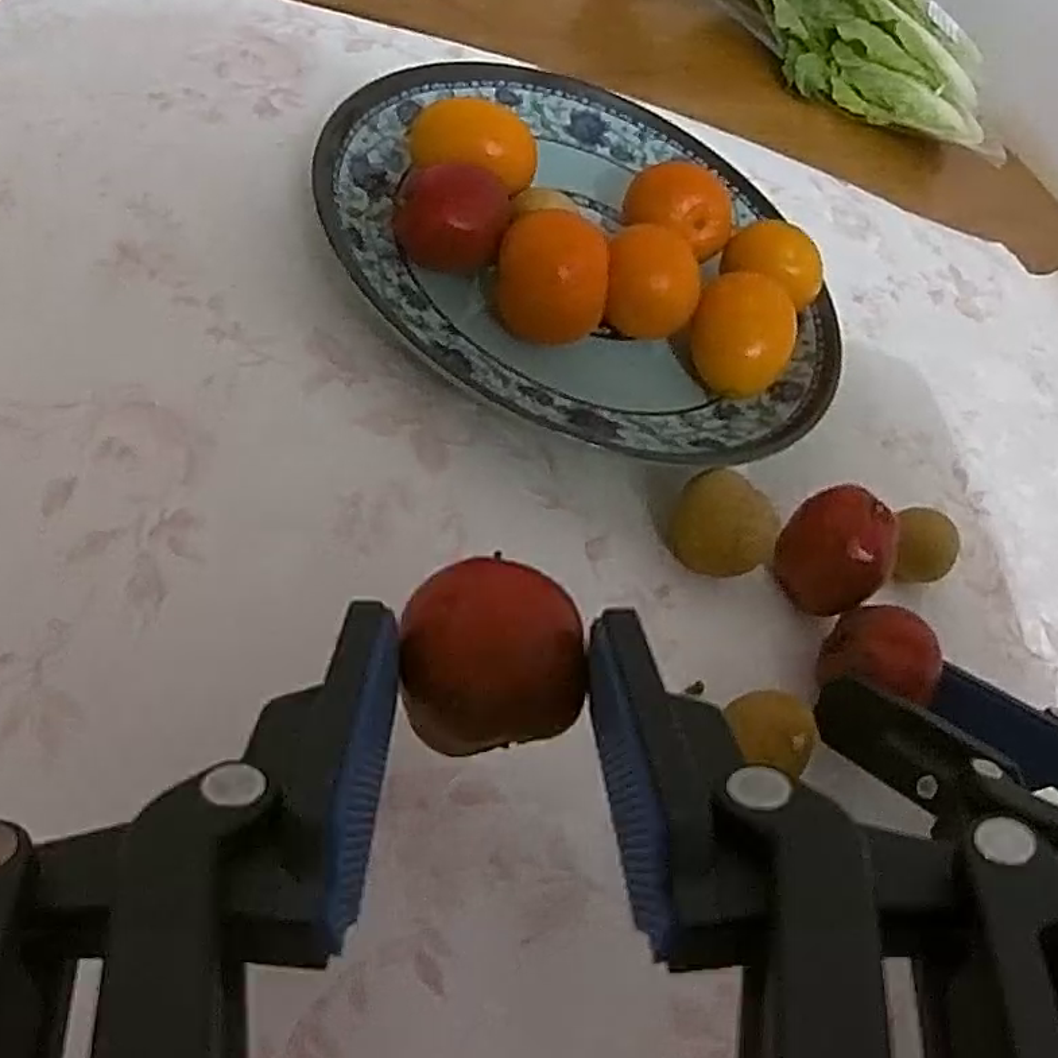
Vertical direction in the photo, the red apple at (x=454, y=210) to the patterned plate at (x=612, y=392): down.
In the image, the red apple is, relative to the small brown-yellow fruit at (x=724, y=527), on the left.
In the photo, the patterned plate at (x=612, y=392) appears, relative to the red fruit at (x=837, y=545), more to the left.
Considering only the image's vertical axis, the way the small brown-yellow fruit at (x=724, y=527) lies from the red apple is down.
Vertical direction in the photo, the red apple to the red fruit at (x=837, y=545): down.
